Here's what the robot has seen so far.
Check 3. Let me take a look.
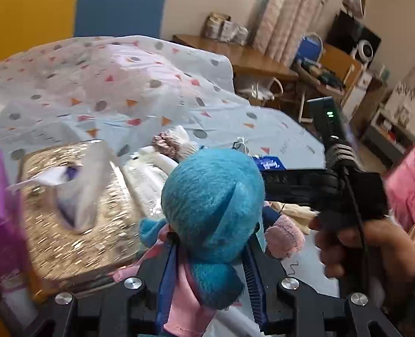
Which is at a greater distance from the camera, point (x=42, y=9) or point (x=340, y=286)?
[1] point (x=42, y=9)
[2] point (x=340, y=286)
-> 1
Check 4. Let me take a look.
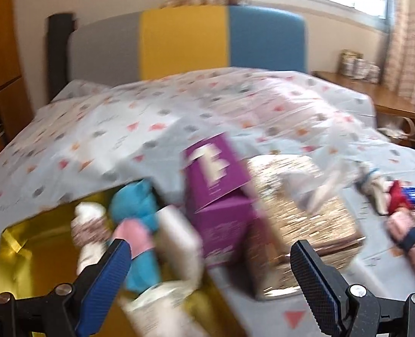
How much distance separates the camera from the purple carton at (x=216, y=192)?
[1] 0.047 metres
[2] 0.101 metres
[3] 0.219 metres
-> 3
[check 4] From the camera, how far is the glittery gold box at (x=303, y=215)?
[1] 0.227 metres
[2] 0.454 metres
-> 1
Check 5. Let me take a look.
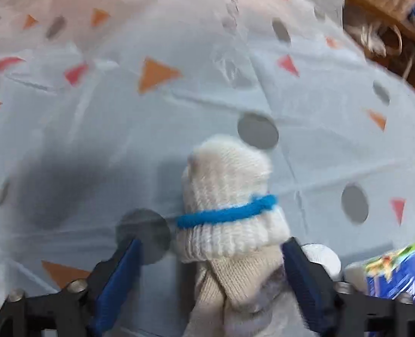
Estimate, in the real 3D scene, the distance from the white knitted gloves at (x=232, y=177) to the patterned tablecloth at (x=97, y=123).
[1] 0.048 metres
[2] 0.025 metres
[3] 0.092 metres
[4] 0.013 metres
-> 3
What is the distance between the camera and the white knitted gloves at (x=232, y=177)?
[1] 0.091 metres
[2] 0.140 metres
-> 1
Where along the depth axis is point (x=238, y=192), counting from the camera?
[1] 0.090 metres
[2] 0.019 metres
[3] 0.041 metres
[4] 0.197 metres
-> 1
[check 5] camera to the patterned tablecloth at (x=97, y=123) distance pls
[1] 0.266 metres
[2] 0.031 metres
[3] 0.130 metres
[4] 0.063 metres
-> 3
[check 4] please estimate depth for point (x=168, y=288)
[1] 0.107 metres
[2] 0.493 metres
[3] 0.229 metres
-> 3
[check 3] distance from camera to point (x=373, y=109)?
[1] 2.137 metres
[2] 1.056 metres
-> 1
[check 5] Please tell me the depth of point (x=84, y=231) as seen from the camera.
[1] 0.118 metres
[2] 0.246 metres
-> 1
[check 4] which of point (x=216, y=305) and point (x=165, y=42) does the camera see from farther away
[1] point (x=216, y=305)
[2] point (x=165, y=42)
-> 2
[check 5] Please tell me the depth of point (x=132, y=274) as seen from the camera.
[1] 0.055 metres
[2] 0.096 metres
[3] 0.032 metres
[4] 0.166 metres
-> 2
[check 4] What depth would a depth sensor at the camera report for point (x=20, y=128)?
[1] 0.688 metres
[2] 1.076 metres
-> 2
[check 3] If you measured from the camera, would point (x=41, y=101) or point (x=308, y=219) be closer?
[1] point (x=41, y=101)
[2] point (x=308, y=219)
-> 2
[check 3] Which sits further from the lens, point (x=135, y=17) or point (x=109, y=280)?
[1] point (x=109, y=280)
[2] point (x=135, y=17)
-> 2
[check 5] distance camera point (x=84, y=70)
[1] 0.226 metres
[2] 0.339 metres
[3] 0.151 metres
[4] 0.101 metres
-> 3
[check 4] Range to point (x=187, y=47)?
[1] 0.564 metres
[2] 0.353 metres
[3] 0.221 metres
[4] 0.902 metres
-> 4
